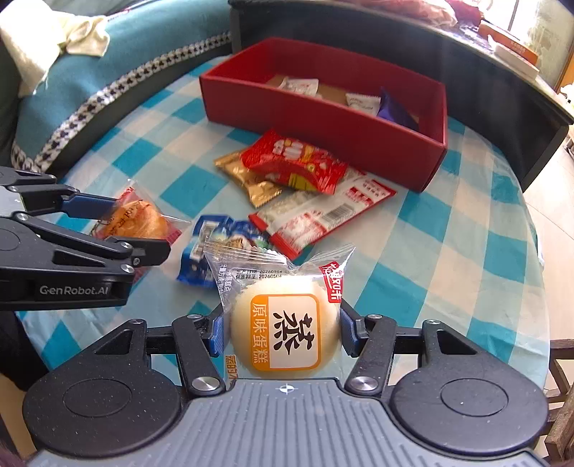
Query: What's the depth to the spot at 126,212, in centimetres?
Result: 16.6 cm
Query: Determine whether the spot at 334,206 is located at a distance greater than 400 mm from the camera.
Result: No
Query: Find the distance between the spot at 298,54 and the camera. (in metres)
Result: 0.353 m
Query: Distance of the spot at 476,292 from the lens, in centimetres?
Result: 21.0 cm
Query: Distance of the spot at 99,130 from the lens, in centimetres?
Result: 30.1 cm
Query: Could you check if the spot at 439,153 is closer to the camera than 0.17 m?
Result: No
